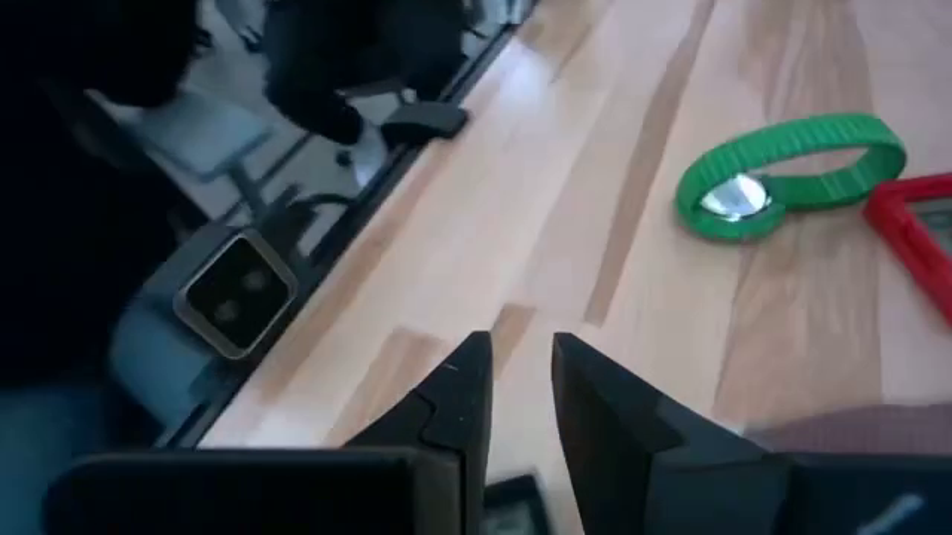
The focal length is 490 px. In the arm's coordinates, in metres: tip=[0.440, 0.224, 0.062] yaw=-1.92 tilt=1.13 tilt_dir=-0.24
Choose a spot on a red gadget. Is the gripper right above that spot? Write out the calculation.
Red gadget: pixel (911, 202)
Going straight down, the gripper lands at: (560, 469)
Gap right in the image ≈ 0.146 m
Gap up in the image ≈ 0.082 m
Image right, in the arm's axes = (cos(yaw), sin(yaw)) = (cos(-1.92), sin(-1.92)) = (-0.342, -0.940)
Image up, in the arm's axes = (-sin(yaw), cos(yaw)) = (0.940, -0.342)
Move = gap right × image right + gap up × image up = 0.146 × (-0.342, -0.940) + 0.082 × (0.940, -0.342) = (0.027, -0.165) m
Target = tip + move = (0.440, 0.224) + (0.027, -0.165) = (0.467, 0.059) m
Distance to move = √(0.027² + (-0.165)²) = 0.167 m
Lined up (within 0.02 m)? 0.167 ≥ 0.02, so no
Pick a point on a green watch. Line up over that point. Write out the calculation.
Green watch: pixel (732, 202)
Going straight down, the gripper lands at: (560, 469)
Gap right in the image ≈ 0.087 m
Gap up in the image ≈ 0.099 m
Image right, in the arm's axes = (cos(yaw), sin(yaw)) = (cos(-1.92), sin(-1.92)) = (-0.342, -0.940)
Image up, in the arm's axes = (-sin(yaw), cos(yaw)) = (0.940, -0.342)
Move = gap right × image right + gap up × image up = 0.087 × (-0.342, -0.940) + 0.099 × (0.940, -0.342) = (0.063, -0.116) m
Target = tip + move = (0.440, 0.224) + (0.063, -0.116) = (0.503, 0.108) m
Distance to move = √(0.063² + (-0.116)²) = 0.132 m
Lined up to begin with (within 0.02 m)? 0.132 ≥ 0.02, so no
